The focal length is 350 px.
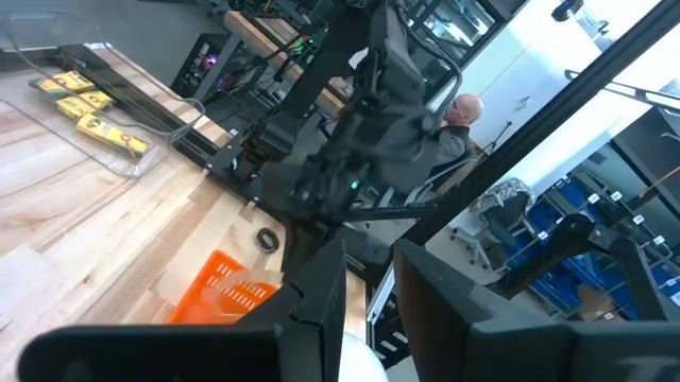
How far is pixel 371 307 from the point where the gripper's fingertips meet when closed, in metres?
0.63

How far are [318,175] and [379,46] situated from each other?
161 millimetres

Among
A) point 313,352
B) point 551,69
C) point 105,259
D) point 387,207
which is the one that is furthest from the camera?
point 551,69

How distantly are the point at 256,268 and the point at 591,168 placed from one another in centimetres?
506.9

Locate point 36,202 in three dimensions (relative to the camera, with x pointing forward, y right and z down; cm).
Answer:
(40.9, -36.7, 0.9)

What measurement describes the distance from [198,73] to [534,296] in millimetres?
4717

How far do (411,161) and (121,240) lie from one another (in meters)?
0.39

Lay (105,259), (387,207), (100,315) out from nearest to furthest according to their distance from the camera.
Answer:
(100,315) < (105,259) < (387,207)

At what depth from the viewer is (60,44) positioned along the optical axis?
603 millimetres

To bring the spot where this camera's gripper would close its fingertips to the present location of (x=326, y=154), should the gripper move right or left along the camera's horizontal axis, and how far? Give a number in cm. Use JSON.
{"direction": "left", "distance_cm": 2.6}

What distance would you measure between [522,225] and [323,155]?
15.176 ft

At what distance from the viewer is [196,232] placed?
1.792 feet

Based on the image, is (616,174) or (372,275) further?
(616,174)

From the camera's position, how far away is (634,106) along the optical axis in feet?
12.91

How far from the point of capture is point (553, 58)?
409.3cm

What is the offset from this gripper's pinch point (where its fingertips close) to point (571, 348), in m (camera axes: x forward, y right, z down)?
(-0.073, 0.014, -0.003)

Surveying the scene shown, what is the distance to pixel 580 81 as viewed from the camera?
1.850 feet

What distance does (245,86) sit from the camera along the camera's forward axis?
284.3 centimetres

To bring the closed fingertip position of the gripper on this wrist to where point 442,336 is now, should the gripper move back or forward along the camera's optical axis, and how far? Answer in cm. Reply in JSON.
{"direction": "back", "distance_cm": 4.1}

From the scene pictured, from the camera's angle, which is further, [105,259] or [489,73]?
[489,73]

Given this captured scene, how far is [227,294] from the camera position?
49.0cm

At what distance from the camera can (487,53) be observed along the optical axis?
4.29 metres

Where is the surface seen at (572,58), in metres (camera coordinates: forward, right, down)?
(4.007, 2.704, -1.595)

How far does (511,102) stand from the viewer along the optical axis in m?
4.42

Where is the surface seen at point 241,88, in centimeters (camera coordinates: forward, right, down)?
(280.8, -82.2, -86.5)

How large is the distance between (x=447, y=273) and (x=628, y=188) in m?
5.51

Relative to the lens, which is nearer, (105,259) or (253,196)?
(105,259)
